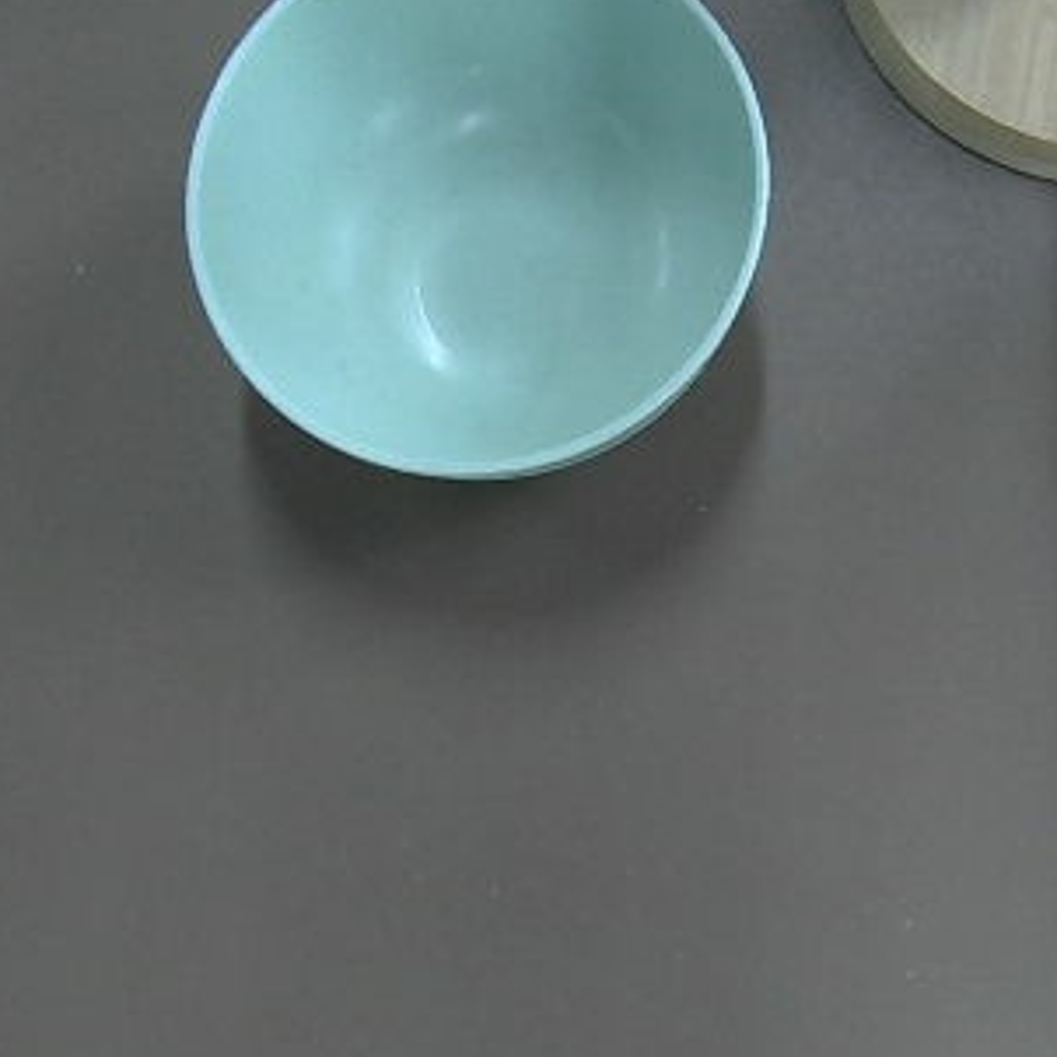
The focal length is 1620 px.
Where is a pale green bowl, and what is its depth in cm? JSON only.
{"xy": [477, 180], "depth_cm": 41.7}
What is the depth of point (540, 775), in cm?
40.7
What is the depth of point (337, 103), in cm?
39.7
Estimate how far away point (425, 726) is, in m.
0.410
